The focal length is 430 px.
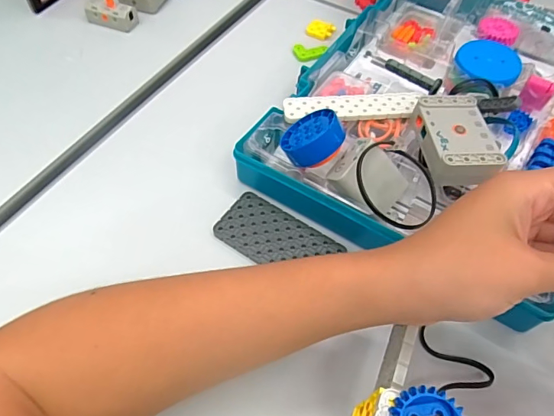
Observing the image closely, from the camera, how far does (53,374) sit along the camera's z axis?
0.711 ft

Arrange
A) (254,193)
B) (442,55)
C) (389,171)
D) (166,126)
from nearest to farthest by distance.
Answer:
(389,171) → (254,193) → (166,126) → (442,55)

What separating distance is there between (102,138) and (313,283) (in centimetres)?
27.8

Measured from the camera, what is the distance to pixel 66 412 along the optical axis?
0.220m

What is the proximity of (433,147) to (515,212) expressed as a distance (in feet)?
0.440

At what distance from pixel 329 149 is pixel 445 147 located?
0.087m

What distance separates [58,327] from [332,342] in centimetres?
17.7

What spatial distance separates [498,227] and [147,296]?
0.181 meters

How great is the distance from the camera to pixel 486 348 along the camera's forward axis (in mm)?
312

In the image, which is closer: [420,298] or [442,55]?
[420,298]

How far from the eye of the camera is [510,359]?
0.309 meters

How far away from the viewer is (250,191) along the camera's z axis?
37.4cm

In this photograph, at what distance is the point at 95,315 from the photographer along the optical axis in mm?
230

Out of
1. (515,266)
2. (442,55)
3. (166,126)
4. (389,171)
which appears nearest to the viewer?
(515,266)

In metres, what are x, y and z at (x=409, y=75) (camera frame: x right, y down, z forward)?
(0.127, -0.127, 0.415)

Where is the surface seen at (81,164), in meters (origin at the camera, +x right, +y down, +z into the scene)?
(-0.176, -0.039, 0.389)

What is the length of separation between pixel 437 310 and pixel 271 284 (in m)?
0.083

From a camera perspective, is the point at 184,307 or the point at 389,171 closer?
the point at 184,307

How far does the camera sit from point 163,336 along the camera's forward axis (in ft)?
0.728

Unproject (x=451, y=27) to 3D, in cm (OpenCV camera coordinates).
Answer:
(19.1, -19.7, 47.6)

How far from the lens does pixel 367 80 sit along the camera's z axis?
451mm

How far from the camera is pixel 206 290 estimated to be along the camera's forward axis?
0.231 metres

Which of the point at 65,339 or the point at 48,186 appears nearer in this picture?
the point at 65,339
